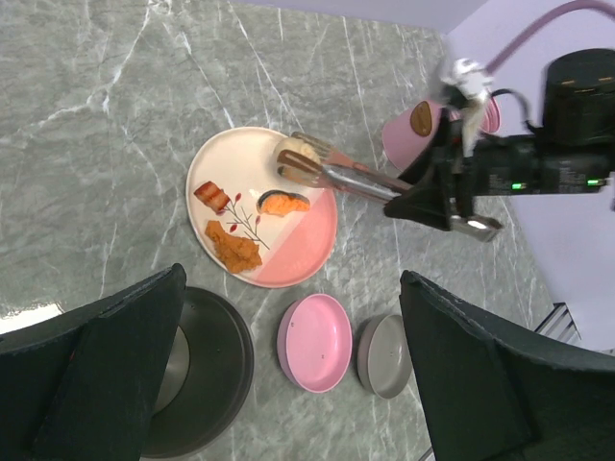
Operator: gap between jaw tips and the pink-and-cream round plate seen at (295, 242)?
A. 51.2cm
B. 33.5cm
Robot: B
